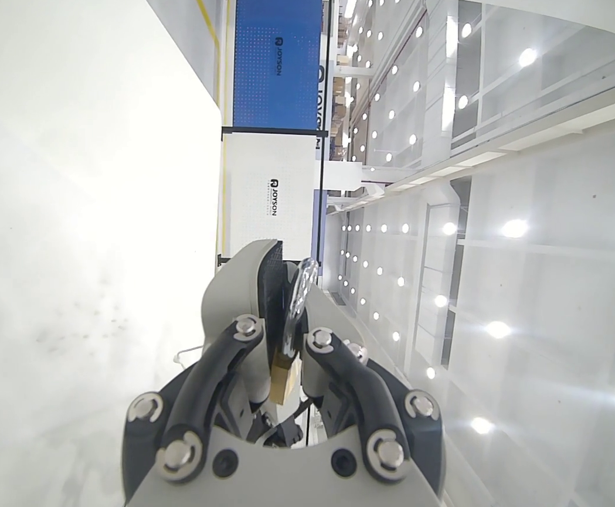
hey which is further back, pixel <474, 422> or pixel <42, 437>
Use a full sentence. Comparing how far pixel <474, 422> and pixel <42, 437> are from the camera, the farther is pixel <474, 422>.
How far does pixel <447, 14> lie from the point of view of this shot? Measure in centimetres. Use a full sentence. From where the picture was taken, pixel <447, 14> is about 451 centimetres away.
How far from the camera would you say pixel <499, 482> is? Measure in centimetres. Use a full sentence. The depth at pixel <499, 482> is 364 centimetres.
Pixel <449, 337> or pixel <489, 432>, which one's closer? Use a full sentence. Between pixel <489, 432> and pixel <449, 337>, the one more in the foreground is pixel <489, 432>.
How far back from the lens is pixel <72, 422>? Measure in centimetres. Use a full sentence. The z-distance from the camera to pixel <72, 422> is 22 centimetres.
